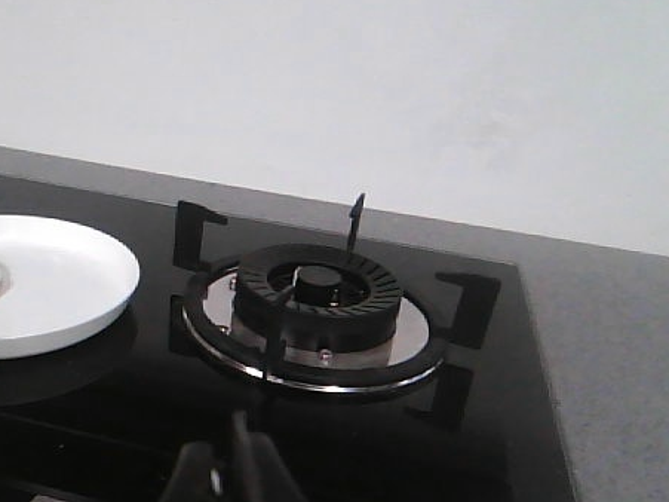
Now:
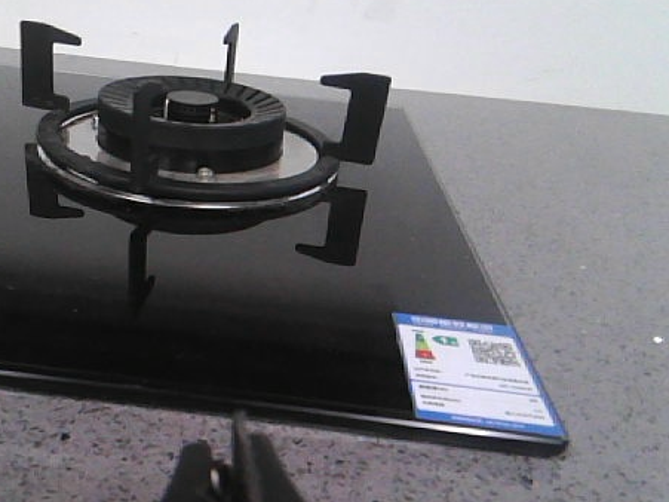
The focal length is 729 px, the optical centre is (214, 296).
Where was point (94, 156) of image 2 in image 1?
[230, 325]
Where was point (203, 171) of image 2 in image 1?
[324, 353]
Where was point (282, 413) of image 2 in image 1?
out of view
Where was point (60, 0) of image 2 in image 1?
[206, 137]
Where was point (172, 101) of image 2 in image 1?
[300, 280]
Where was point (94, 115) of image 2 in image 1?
[231, 276]
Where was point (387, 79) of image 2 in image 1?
[497, 281]
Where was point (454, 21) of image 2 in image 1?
[576, 176]
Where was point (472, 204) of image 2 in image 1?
[574, 393]
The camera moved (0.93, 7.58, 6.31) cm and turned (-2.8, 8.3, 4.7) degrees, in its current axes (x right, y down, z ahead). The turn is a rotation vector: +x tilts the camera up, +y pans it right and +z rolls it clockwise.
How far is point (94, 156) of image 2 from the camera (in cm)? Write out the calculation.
Match in image 1: (230, 325)
Lens distortion: small
With the camera's turn undone = (230, 325) rotated by (2.8, -8.3, -4.7) degrees = (125, 292)
Parallax in y = 292 - 156 = 136 px
Pixels from centre = 292 - 296 = -4 px
Depth = (focal length * move down - pixels from centre * move ahead) / parallax = (729 * 7.58 - (-4) * 6.31) / 136 = (5525.82 - (-25.24)) / 136 = 5551.06 / 136 = 40.8 cm
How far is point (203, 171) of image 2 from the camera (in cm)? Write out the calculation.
Match in image 1: (324, 353)
Lens distortion: small
With the camera's turn undone = (324, 353) rotated by (2.8, -8.3, -4.7) degrees = (220, 312)
Parallax in y = 312 - 171 = 141 px
Pixels from centre = 312 - 296 = 16 px
Depth = (focal length * move down - pixels from centre * move ahead) / parallax = (729 * 7.58 - 16 * 6.31) / 141 = (5525.82 - 100.96) / 141 = 5424.86 / 141 = 38.5 cm
